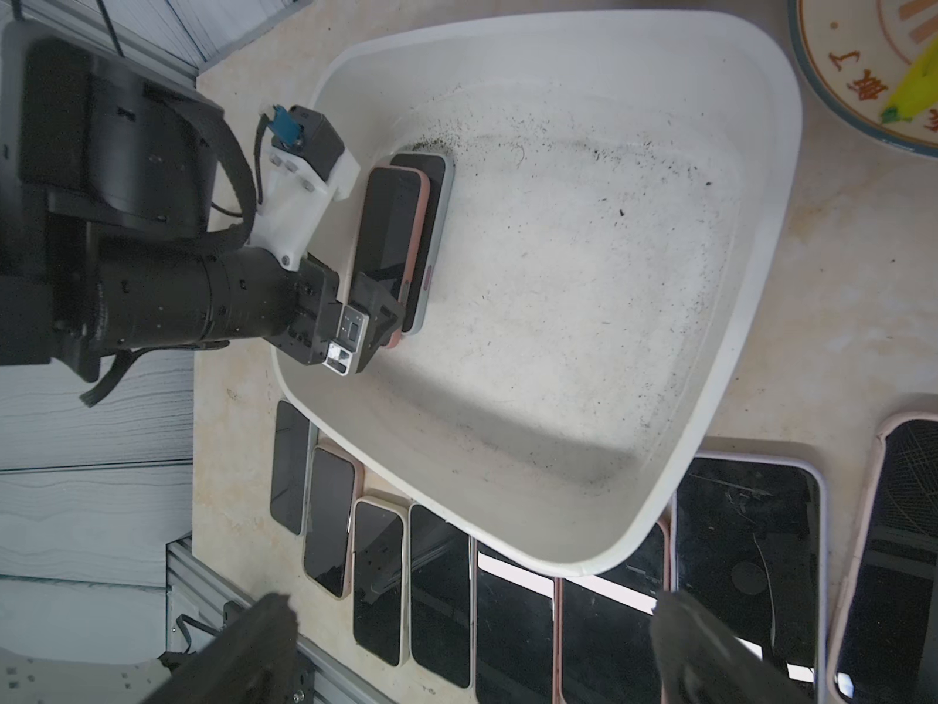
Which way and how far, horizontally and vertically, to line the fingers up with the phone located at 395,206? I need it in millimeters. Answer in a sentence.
The in-plane displacement between the gripper axis and the phone located at 395,206 amounts to 73 millimetres to the left and 52 millimetres up.
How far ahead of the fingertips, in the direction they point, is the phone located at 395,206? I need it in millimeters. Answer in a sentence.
The gripper's remaining advance to be level with the phone located at 395,206 is 303 millimetres.
